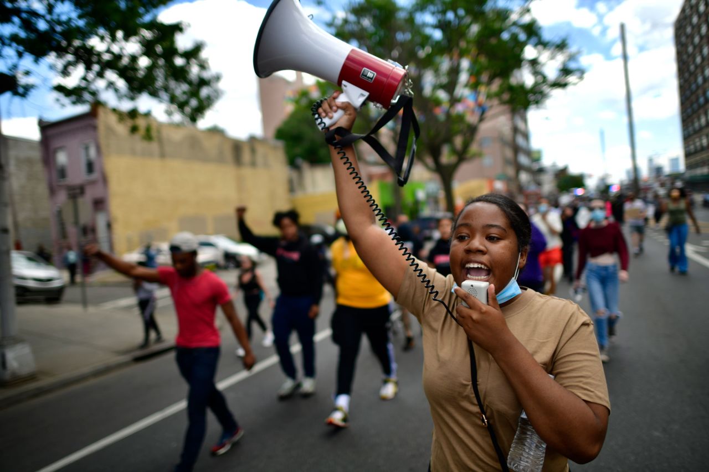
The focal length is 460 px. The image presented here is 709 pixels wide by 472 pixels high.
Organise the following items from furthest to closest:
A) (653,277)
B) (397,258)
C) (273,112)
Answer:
(273,112) > (653,277) > (397,258)

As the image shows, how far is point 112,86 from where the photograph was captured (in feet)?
23.6

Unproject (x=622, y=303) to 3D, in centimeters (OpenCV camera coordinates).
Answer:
(466, 118, 805)

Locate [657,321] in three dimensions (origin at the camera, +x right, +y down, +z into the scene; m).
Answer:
(4.41, 1.24, 6.74)

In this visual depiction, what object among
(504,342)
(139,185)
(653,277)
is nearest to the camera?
(504,342)

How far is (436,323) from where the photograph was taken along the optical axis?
5.29 feet

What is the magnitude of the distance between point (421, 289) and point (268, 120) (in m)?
60.4

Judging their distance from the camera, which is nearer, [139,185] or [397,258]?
[397,258]

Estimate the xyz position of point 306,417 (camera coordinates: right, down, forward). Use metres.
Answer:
(-0.47, 1.78, 4.54)

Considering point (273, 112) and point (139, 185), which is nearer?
point (139, 185)

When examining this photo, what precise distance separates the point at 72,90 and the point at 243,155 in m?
23.2

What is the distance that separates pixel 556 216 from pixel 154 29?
7192 mm

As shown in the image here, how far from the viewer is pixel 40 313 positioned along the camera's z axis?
37.8ft

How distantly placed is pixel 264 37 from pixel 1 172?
22.4ft

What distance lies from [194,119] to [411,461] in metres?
6.85

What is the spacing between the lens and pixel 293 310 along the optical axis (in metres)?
5.08

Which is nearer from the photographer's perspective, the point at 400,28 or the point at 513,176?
the point at 400,28

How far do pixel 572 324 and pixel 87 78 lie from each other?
7.58m

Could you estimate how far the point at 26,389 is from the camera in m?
6.04

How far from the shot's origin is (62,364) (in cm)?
722

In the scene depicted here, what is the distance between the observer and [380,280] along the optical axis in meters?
1.74

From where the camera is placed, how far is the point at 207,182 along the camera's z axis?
87.8 feet

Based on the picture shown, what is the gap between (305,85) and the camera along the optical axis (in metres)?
24.2
